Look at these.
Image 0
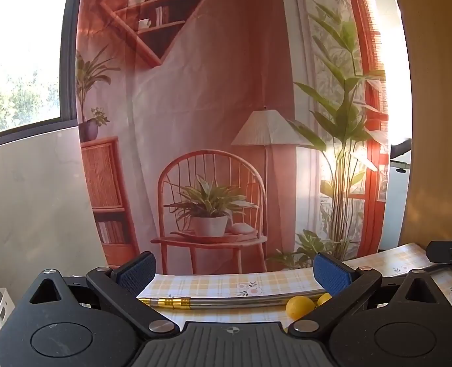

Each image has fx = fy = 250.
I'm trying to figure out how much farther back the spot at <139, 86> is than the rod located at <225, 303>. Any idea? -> By about 31.3 cm.
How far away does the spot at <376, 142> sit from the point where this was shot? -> Close to 77.9 cm.
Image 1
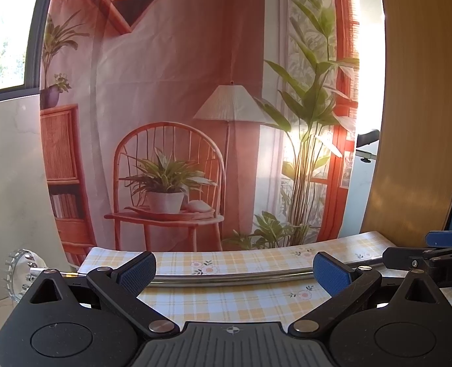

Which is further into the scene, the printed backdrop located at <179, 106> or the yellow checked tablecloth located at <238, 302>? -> the printed backdrop
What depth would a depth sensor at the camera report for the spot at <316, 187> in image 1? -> Looks like 88.7 cm.
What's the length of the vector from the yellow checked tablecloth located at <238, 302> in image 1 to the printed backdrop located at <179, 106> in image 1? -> It comes to 61.7 cm.
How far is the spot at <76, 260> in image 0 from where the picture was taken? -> Roughly 112.2 cm.
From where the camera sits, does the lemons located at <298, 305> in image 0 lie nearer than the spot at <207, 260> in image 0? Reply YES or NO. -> YES.
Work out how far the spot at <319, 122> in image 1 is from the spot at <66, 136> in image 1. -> Around 93.0 cm.
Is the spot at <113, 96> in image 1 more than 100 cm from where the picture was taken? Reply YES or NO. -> NO.
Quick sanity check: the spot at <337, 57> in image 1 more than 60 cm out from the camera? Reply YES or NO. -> YES.
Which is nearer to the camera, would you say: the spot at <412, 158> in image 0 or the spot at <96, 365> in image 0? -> The spot at <96, 365> in image 0 is nearer the lens.
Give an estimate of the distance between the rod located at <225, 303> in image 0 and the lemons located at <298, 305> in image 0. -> The distance is about 16.5 cm.
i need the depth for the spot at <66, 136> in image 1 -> About 76.9 cm from the camera.
